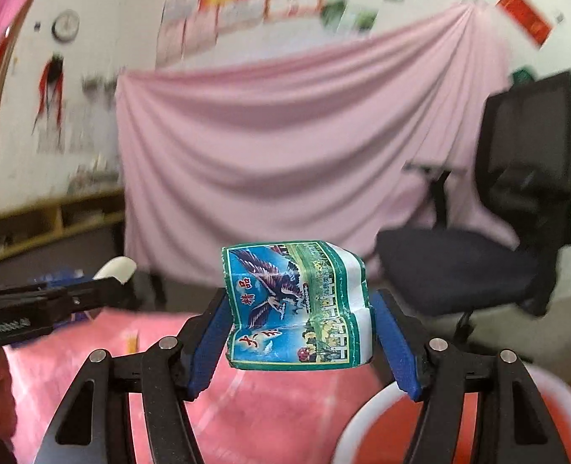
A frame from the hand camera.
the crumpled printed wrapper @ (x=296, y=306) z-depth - 11 centimeters
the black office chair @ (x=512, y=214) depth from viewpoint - 55 centimeters
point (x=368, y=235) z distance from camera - 94 centimeters
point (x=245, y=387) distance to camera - 24 centimeters
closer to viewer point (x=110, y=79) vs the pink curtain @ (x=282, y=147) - the pink curtain @ (x=282, y=147)
